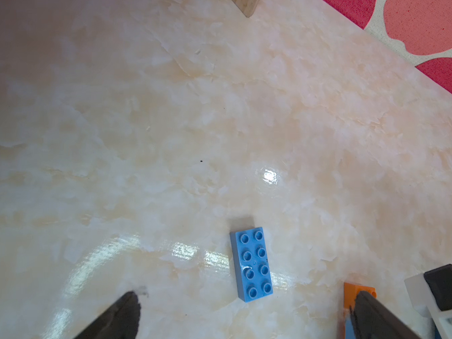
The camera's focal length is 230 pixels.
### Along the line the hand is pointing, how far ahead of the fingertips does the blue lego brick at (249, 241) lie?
Approx. 11.6 centimetres.

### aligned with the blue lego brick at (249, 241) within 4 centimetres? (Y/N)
N.

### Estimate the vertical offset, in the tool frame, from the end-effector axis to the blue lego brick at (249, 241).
7.5 centimetres down.

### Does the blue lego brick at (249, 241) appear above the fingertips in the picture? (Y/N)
Y.

